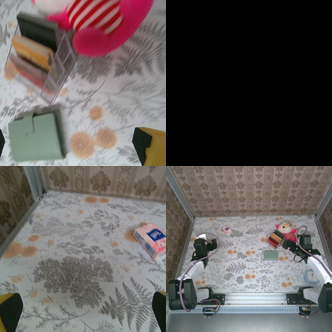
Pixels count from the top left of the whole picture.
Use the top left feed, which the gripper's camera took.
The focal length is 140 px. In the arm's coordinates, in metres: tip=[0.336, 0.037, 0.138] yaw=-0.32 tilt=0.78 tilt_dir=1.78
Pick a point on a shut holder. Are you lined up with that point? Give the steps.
Shut holder: at (36, 136)
Where the gripper would land, going straight down: (105, 121)
Gap right in the picture ≈ -0.111 m
Gap up in the picture ≈ -0.025 m
Picture right, in the arm's axes = (cos(yaw), sin(yaw)) = (cos(-0.32), sin(-0.32)) = (0.949, -0.315)
Picture up, in the arm's axes = (-sin(yaw), cos(yaw)) = (0.315, 0.949)
Move = gap right · picture right + gap up · picture up = -0.111 · (0.949, -0.315) + (-0.025) · (0.315, 0.949) = (-0.113, 0.011) m
New position = tip + move = (0.336, 0.037) + (-0.113, 0.011) = (0.223, 0.048) m
Distance to move = √((-0.113)² + 0.011²) = 0.114 m
Lined up (within 0.02 m)? 0.114 ≥ 0.02, so no
